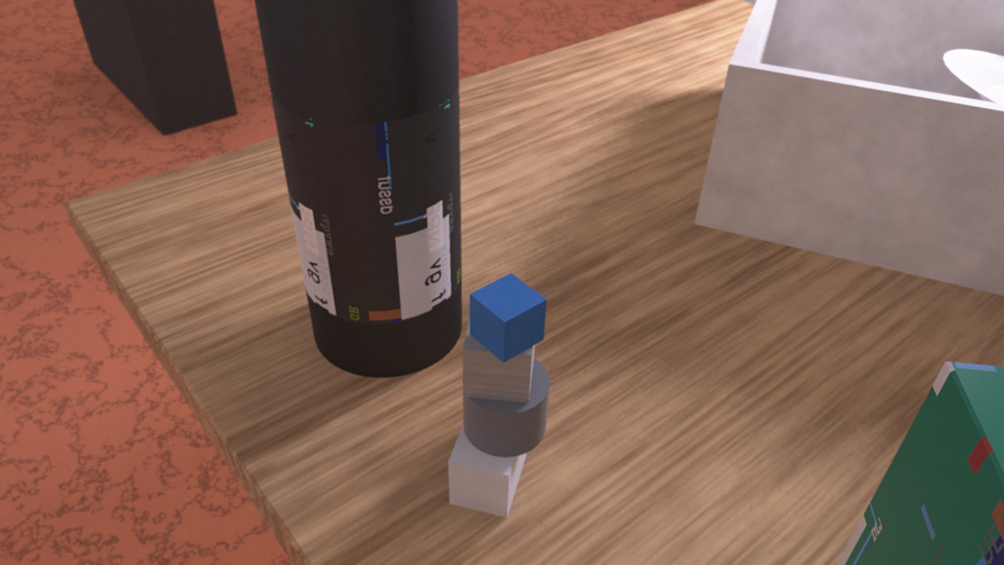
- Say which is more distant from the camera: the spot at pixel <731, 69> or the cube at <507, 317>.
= spot at pixel <731, 69>
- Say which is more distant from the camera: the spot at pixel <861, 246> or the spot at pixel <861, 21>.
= spot at pixel <861, 21>
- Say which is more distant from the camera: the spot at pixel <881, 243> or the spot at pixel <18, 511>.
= spot at pixel <18, 511>
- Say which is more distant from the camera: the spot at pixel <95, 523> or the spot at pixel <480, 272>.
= spot at pixel <95, 523>
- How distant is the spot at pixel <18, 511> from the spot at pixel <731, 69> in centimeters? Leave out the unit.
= 118.9
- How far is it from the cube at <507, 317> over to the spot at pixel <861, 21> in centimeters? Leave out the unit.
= 53.3
